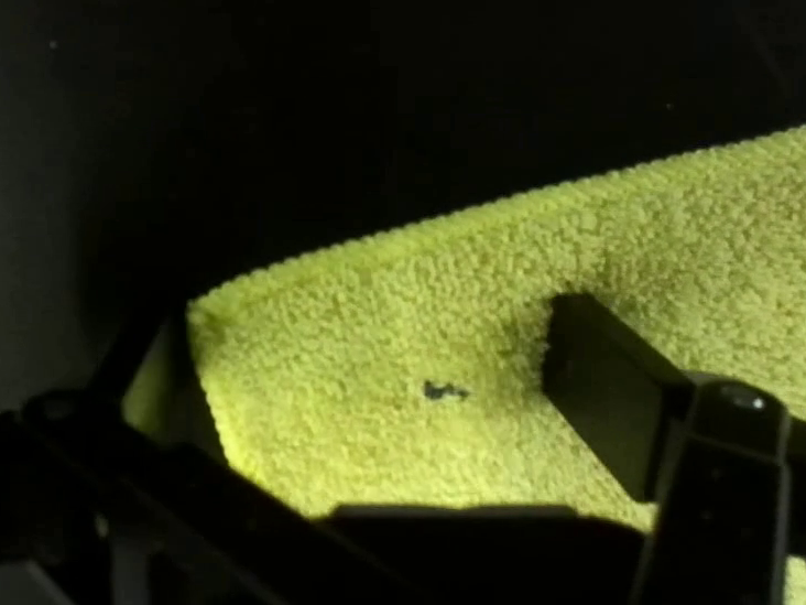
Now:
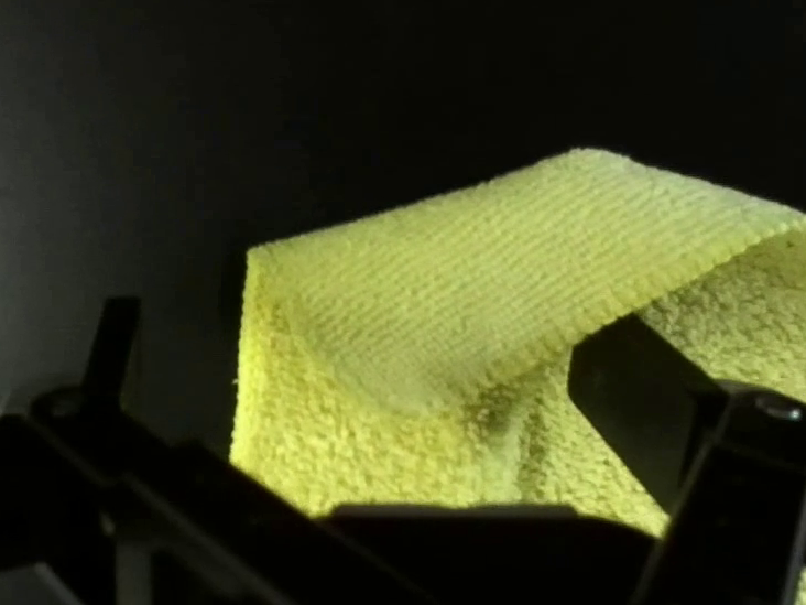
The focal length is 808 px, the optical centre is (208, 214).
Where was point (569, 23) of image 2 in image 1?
out of view
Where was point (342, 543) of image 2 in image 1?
on the gripper
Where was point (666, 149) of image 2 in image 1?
out of view
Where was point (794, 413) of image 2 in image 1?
on the gripper
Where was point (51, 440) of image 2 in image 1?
on the gripper
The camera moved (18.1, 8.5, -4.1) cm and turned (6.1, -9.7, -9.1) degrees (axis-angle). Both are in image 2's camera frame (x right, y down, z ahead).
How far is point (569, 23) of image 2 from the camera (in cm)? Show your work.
Same point in image 1: out of view, so can't triangulate
Depth ≈ 16.6 cm
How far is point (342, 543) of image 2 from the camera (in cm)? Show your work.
Same point in image 1: it moves with the camera, so can't triangulate
Depth ≈ 7.9 cm
